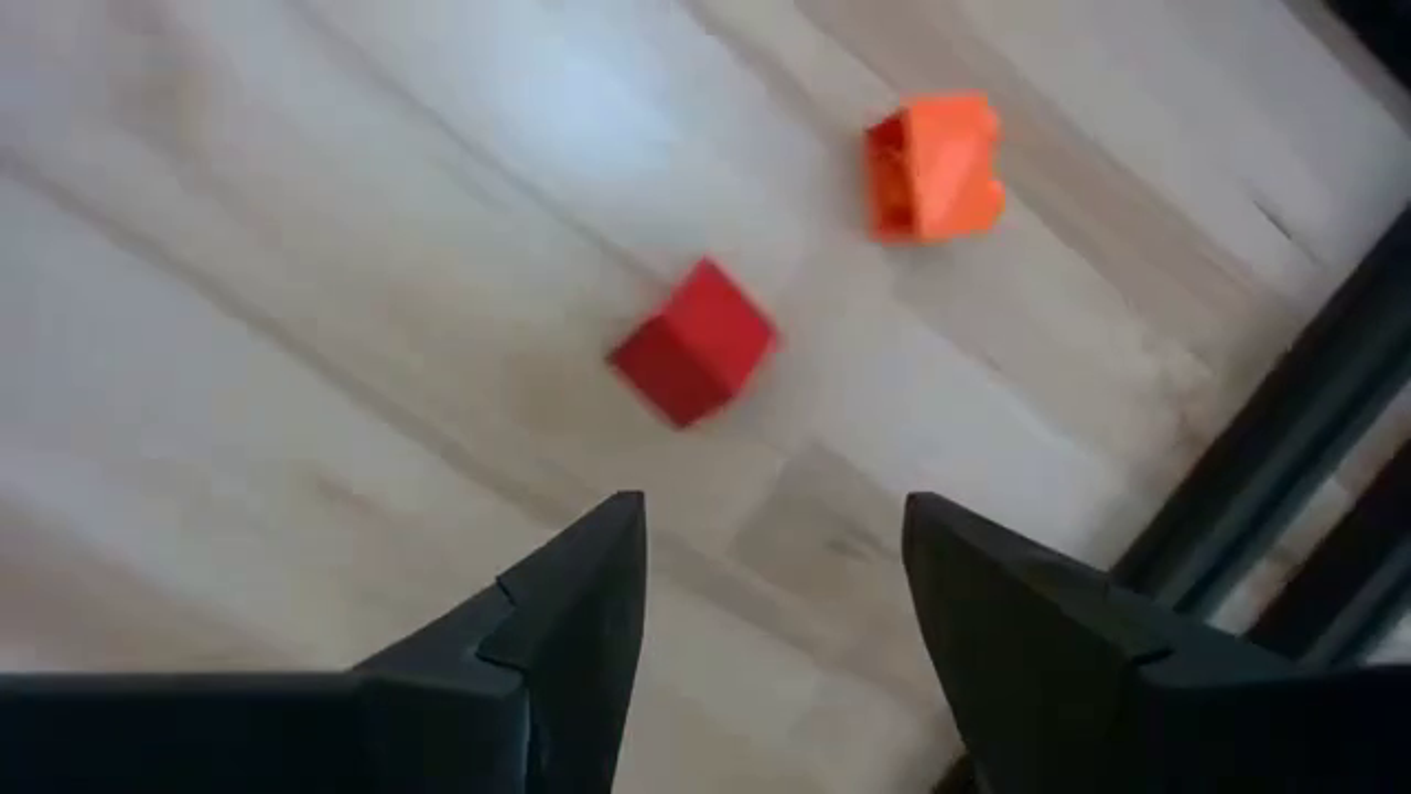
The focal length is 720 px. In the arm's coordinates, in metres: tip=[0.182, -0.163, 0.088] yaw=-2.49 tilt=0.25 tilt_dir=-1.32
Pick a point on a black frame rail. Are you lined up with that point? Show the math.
Black frame rail: pixel (1290, 420)
Going straight down, the gripper lands at: (721, 421)
Gap right in the image ≈ 0.176 m
Gap up in the image ≈ -0.002 m
Image right, in the arm's axes = (cos(yaw), sin(yaw)) = (cos(-2.49), sin(-2.49)) = (-0.795, -0.606)
Image up, in the arm's axes = (-sin(yaw), cos(yaw)) = (0.606, -0.795)
Move = gap right · image right + gap up · image up = 0.176 · (-0.795, -0.606) + (-0.002) · (0.606, -0.795) = (-0.141, -0.105) m
Target = tip + move = (0.182, -0.163) + (-0.141, -0.105) = (0.041, -0.268) m
Length of the move = √((-0.141)² + (-0.105)²) = 0.176 m
Lined up (within 0.02 m)? 0.176 ≥ 0.02, so no
